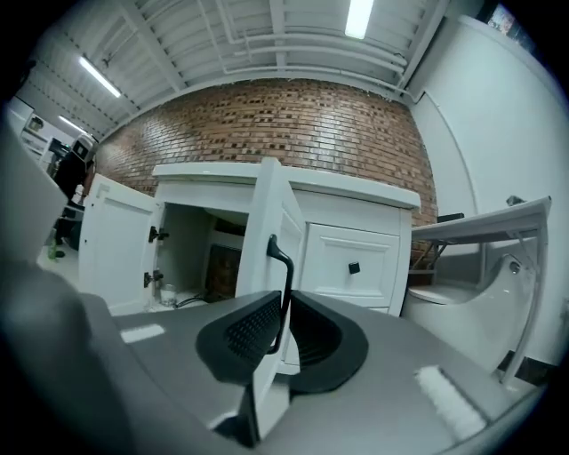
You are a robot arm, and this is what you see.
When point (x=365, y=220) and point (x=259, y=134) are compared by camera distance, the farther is point (x=259, y=134).
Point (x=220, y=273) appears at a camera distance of 0.819 m.
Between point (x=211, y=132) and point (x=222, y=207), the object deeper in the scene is point (x=211, y=132).
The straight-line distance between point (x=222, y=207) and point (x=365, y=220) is 0.430 m.
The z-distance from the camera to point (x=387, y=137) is 0.906 m.
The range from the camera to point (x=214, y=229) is 0.841 m.
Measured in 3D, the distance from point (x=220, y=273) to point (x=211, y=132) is 1.237 m.
